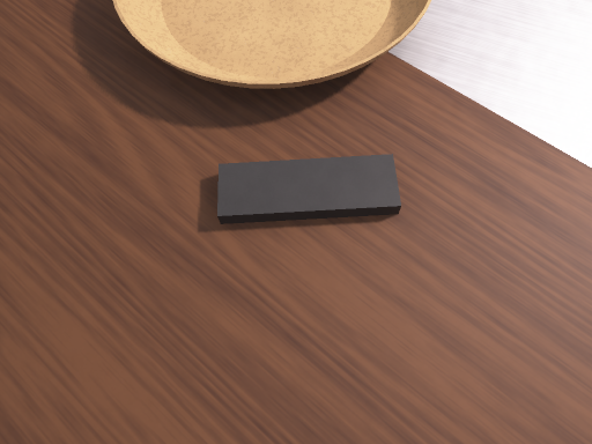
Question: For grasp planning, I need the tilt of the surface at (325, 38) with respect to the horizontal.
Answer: 0°

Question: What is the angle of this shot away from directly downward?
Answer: 26°

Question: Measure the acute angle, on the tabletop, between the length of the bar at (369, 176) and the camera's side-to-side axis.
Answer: 3°

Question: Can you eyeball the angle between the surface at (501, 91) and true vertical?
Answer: 90°

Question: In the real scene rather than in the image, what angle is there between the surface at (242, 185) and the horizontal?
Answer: 0°

